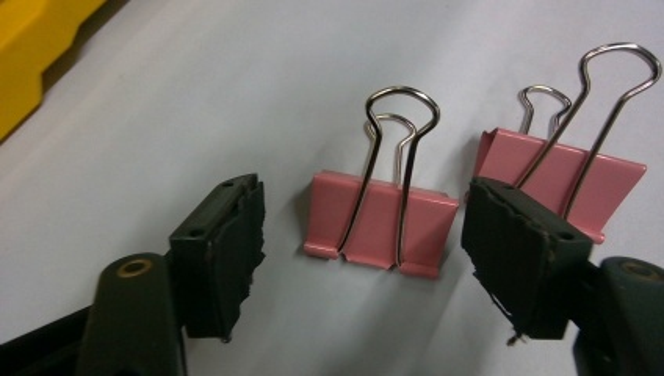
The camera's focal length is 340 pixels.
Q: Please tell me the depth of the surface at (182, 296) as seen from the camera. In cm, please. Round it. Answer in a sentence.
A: The distance between the lens and the surface at (182, 296) is 7 centimeters.
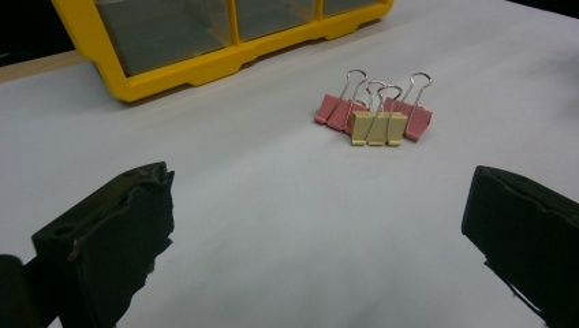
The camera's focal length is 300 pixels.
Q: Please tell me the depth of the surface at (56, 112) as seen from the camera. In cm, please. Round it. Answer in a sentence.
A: The distance between the lens and the surface at (56, 112) is 28 centimeters.
